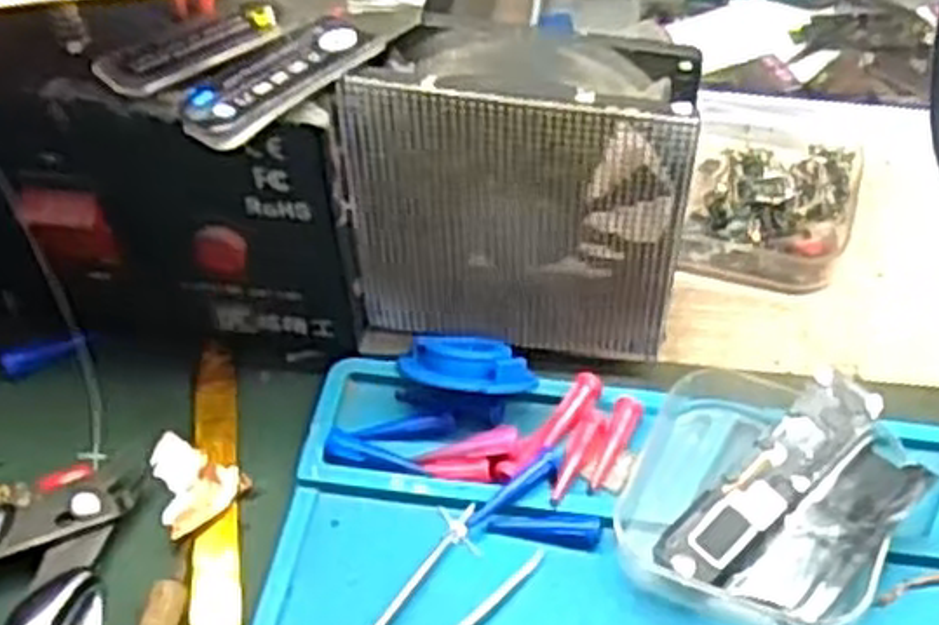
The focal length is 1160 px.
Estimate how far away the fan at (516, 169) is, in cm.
29.2
